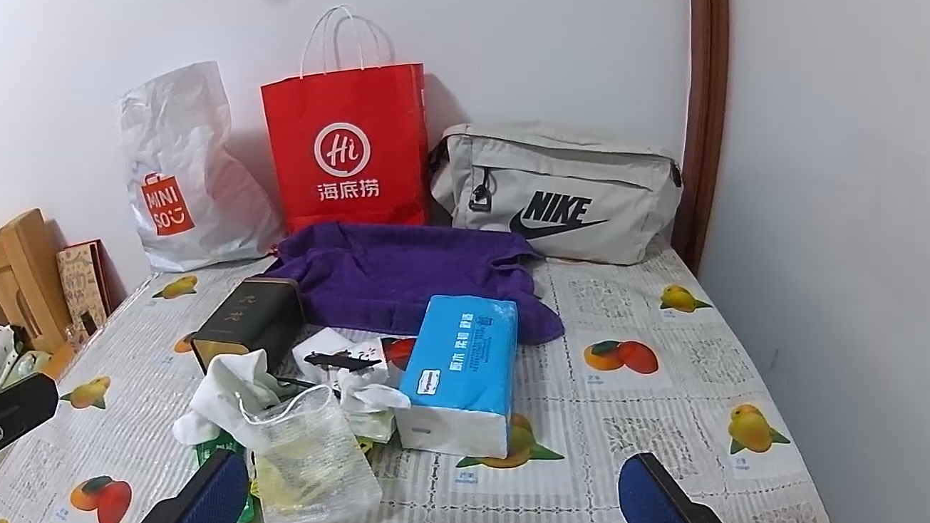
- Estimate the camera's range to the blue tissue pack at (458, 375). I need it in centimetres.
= 34.8
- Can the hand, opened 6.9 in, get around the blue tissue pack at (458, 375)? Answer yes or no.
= Yes.
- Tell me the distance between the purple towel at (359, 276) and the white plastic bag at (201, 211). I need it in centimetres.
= 26.7
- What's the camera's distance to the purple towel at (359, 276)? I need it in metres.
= 0.586
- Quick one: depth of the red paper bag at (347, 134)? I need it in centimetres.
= 58.7
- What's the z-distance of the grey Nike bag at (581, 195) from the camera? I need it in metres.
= 0.569
